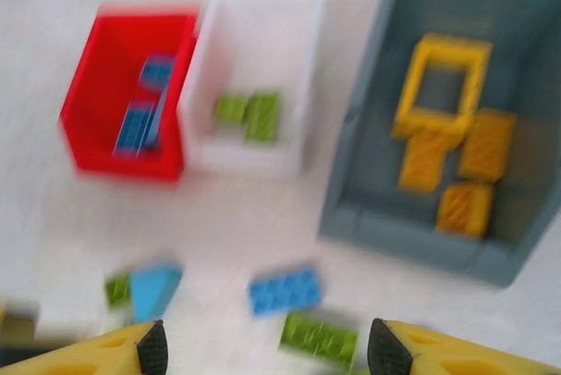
Project the fingertip-to-big grey bin at (404,230) vector onto the approach axis: how long is it, in centimeters? Just the number. 18.1
do i go right to grab the big grey bin at (404,230)? Yes or no? yes
